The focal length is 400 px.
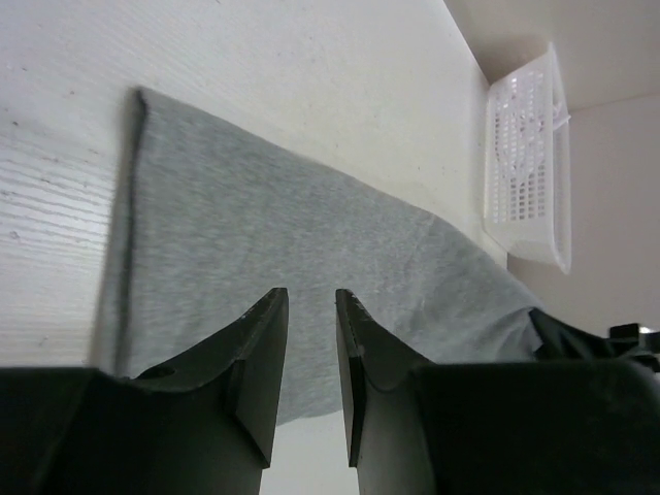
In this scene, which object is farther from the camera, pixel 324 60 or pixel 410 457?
pixel 324 60

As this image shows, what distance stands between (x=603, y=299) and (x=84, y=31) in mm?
829

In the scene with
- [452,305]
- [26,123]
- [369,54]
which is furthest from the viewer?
[452,305]

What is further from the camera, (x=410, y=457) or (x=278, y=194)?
(x=278, y=194)

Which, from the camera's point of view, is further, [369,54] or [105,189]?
[369,54]

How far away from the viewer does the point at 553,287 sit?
30.09 inches

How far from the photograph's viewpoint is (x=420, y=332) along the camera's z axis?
0.398 m

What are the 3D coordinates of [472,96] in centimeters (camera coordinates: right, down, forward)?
(24.0, -25.0, 63.7)

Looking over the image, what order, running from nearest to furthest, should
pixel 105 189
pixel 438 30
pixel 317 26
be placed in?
pixel 105 189, pixel 317 26, pixel 438 30

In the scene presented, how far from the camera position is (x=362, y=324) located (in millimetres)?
103

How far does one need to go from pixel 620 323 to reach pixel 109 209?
80.5 cm

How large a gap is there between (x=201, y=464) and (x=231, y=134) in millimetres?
220

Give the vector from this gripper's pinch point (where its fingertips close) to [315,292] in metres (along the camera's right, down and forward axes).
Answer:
(-0.001, 0.013, 0.154)

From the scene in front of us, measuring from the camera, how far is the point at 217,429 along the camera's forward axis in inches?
2.41

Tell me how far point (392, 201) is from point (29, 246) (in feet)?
0.982

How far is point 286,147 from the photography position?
0.289 m

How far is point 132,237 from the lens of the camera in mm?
199

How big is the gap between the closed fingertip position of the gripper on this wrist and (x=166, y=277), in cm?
10.0

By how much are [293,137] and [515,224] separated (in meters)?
0.452

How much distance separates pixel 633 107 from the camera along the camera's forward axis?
2.444 feet

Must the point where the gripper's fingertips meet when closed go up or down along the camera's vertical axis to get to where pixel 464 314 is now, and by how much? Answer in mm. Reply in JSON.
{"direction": "down", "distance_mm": 47}

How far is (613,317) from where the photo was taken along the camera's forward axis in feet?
2.284

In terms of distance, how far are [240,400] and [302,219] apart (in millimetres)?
229

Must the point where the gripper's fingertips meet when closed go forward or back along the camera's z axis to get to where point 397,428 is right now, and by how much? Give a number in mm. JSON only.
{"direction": "back", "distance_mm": 101}

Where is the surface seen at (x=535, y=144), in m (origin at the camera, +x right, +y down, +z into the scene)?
(0.333, -0.169, 0.622)

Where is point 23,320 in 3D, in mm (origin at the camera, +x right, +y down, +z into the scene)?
(-122, 27, 162)

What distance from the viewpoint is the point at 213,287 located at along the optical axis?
0.773 feet
